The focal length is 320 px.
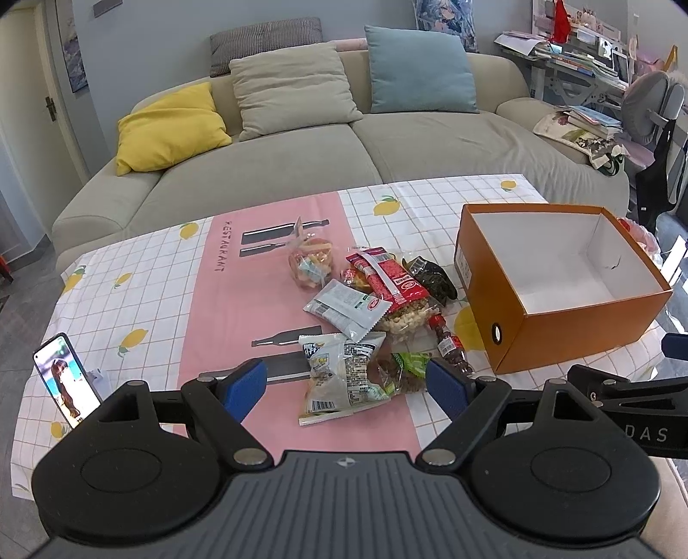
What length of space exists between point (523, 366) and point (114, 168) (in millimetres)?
1340

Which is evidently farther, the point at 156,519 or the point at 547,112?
the point at 547,112

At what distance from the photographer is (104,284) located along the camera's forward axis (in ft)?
1.857

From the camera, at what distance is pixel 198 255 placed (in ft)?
1.956

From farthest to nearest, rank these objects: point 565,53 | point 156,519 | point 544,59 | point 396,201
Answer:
1. point 544,59
2. point 565,53
3. point 396,201
4. point 156,519

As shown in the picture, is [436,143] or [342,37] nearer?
[436,143]

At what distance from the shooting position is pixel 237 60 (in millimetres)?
1007

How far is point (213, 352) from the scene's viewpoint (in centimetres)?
43.0

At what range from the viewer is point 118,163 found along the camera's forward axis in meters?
0.862

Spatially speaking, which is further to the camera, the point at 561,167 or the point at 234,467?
the point at 561,167

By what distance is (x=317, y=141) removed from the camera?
935 millimetres

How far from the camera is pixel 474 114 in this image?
1092mm

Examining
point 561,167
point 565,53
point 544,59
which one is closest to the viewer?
point 561,167

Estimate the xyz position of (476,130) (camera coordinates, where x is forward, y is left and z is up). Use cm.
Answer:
(94.5, -44.6, 54.1)

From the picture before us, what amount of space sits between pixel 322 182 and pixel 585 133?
3.388ft

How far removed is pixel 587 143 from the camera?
84.6 centimetres

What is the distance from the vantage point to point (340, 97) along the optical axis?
1.053 meters

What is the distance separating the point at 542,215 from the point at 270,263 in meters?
0.474

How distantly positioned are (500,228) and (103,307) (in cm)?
75.4

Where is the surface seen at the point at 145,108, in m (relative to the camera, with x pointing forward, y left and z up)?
(0.983, 0.839, 0.749)

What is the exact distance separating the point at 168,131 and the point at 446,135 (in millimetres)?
976

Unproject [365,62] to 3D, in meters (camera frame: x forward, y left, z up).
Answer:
(1.118, -0.080, 0.956)

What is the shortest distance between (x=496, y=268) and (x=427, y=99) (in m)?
1.063
